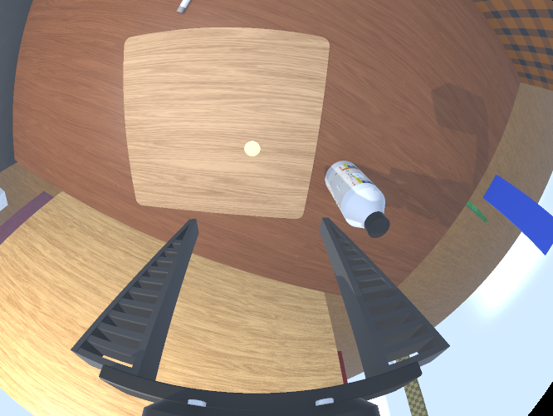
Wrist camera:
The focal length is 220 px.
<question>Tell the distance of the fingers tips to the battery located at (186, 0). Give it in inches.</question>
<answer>Around 12.7 in.</answer>
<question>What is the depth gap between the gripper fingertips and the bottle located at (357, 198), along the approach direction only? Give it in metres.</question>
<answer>Around 0.109 m.</answer>
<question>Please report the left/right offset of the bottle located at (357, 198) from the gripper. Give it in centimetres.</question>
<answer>Right 12.3 cm.</answer>
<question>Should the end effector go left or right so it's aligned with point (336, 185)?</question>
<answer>Right.</answer>
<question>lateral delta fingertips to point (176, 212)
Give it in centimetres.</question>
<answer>Left 15.4 cm.</answer>
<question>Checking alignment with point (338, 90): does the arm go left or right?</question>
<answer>Right.</answer>
